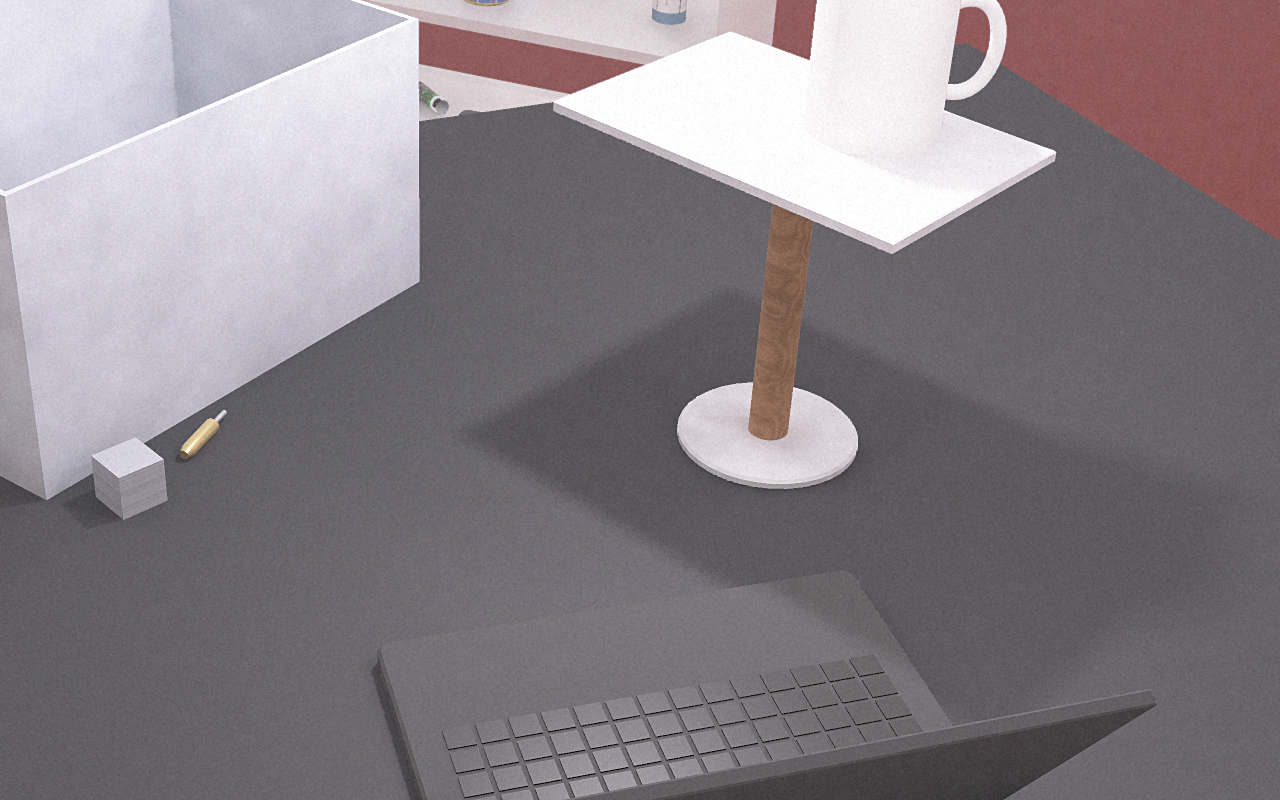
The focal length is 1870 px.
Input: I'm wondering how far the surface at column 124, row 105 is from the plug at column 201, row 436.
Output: about 0.37 metres
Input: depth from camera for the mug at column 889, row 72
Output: about 1.14 metres
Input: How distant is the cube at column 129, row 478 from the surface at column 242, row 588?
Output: about 0.11 metres
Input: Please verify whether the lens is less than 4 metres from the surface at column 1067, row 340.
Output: yes
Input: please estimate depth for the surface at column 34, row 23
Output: about 1.40 metres
